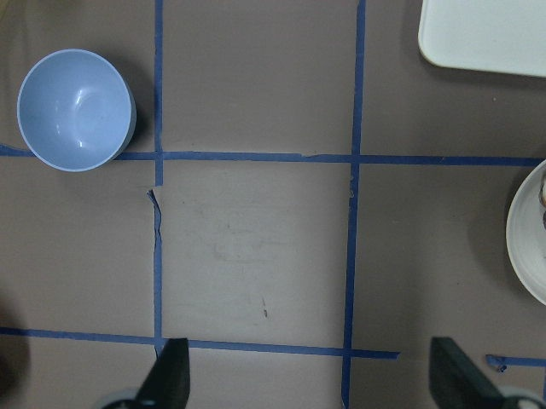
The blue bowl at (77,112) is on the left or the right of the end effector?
Left
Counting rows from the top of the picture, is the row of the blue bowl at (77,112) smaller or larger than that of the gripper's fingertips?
Smaller
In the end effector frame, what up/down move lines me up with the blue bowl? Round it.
Up 0.13 m
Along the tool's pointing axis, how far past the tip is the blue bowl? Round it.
About 0.34 m
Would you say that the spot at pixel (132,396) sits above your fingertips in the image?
No
